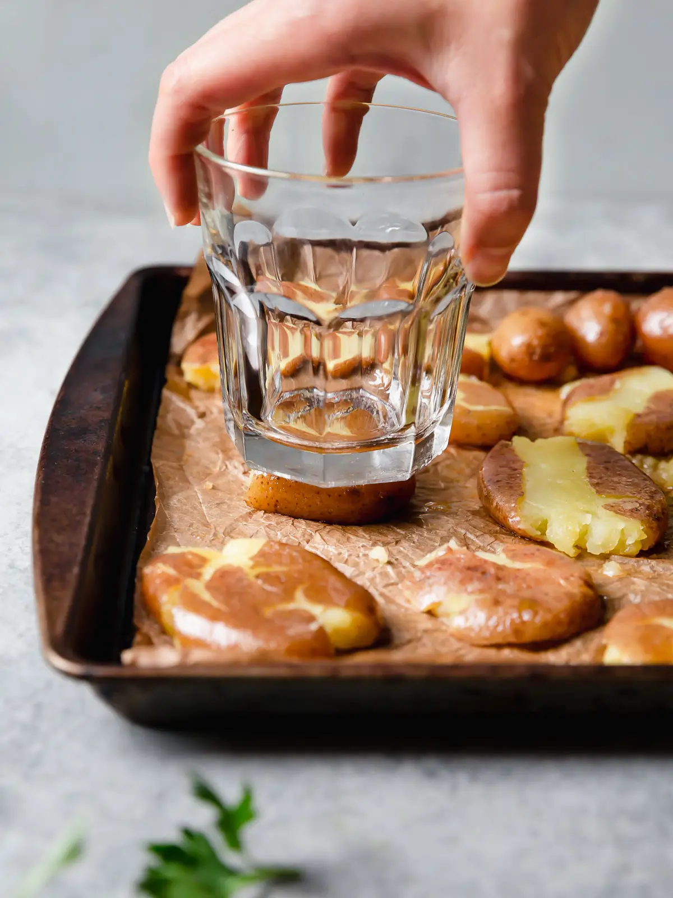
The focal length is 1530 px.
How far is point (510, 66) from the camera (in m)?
0.43
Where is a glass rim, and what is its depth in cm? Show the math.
Position in the image: (327, 178)
Edge pixels: (197, 146), (461, 167)
Size in the image = √((461 - 197)² + (167 - 146)²) = 265 px
Actual size ≈ 7.9 cm
Depth = focal length · actual size / size in the image = 1530 · 7.9 / 265 = 45.6 cm
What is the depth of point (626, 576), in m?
0.50
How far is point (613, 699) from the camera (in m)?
0.43
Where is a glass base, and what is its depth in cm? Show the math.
Position in the image: (339, 462)
Edge pixels: (242, 456), (436, 456)
Size in the image = 436 - 242 = 194 px
Actual size ≈ 6.4 cm
Depth = focal length · actual size / size in the image = 1530 · 6.4 / 194 = 50.5 cm
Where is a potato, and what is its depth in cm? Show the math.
Position in the image: (258, 600)
Edge pixels: (141, 583), (379, 618)
Size in the image = √((379 - 141)² + (618 - 583)²) = 241 px
Actual size ≈ 7.2 cm
Depth = focal length · actual size / size in the image = 1530 · 7.2 / 241 = 45.7 cm
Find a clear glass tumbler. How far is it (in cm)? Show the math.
Position in the image: (336, 285)
Edge pixels: (325, 105), (349, 485)
Size in the image = √((349 - 325)² + (485 - 105)²) = 381 px
Actual size ≈ 12.6 cm
Depth = focal length · actual size / size in the image = 1530 · 12.6 / 381 = 50.6 cm
